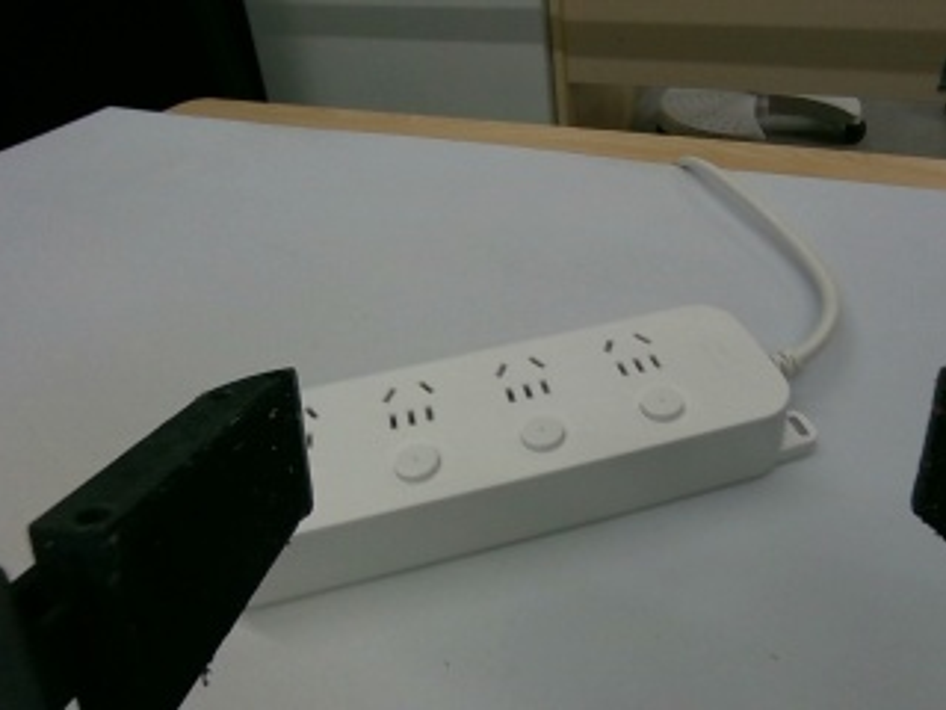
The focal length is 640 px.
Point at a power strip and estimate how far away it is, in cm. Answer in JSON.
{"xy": [483, 451], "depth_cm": 20.9}
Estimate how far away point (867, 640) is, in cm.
18.5
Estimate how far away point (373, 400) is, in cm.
22.9
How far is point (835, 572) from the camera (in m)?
0.202
